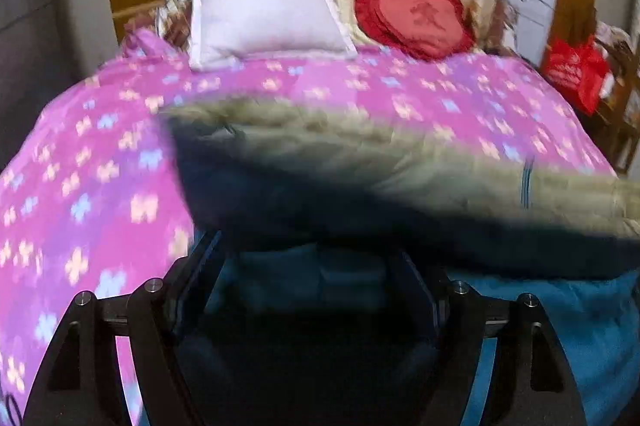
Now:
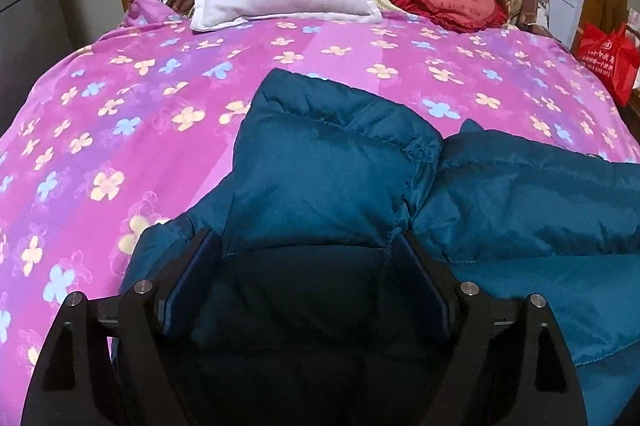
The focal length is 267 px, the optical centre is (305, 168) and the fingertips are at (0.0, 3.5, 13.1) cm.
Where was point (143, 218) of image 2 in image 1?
[184, 235]
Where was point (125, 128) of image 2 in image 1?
[149, 160]
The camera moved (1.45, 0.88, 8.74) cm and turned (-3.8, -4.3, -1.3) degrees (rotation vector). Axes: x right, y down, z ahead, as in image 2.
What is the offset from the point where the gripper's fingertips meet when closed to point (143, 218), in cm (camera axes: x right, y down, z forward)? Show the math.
Match in image 1: (184, 235)
Lens distortion: too large to triangulate
Estimated depth: about 17.3 cm
Right of the camera: about -12.3 cm
Down from the camera: about 3.8 cm
From the fingertips = (right, down, depth) - fingertips = (-12.3, 3.8, 17.3) - (0.0, 3.5, 13.1) = (-12.3, 0.3, 4.2) cm
Would the fingertips close on that exact spot? no
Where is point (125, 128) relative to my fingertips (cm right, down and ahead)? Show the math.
Match in image 1: (149, 160)
Lens distortion: too large to triangulate
Estimated depth: about 25.3 cm
Right of the camera: about -20.7 cm
Down from the camera: about -4.6 cm
From the fingertips = (right, down, depth) - fingertips = (-20.7, -4.6, 25.3) - (0.0, 3.5, 13.1) = (-20.7, -8.1, 12.2) cm
Would the fingertips close on that exact spot? no
